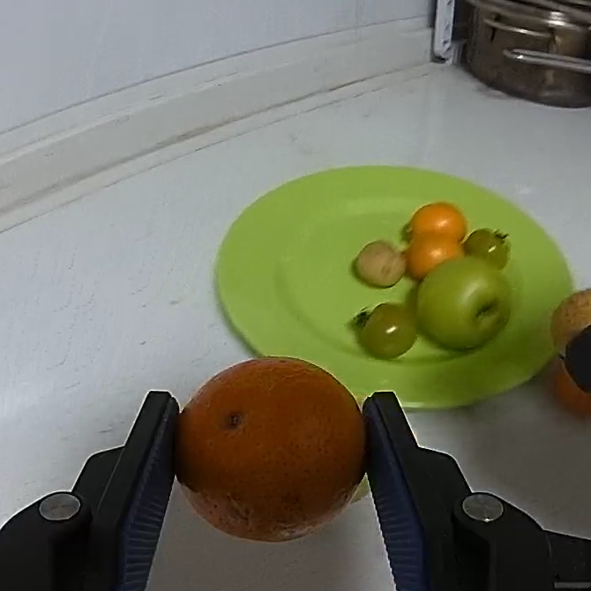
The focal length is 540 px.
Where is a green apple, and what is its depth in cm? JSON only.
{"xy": [464, 299], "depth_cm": 25.9}
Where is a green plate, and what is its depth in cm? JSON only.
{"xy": [288, 287], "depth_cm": 32.5}
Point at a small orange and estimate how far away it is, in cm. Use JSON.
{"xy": [440, 220], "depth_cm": 33.1}
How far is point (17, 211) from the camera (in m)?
0.42
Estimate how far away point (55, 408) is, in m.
0.27
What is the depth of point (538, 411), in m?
0.25
